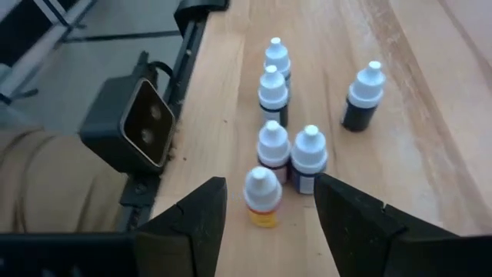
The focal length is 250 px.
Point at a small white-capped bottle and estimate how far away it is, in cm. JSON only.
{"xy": [274, 143], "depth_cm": 12.1}
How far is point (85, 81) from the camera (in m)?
1.651
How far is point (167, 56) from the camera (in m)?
1.679
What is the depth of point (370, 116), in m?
0.154
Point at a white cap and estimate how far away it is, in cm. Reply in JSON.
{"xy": [366, 87], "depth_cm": 13.7}
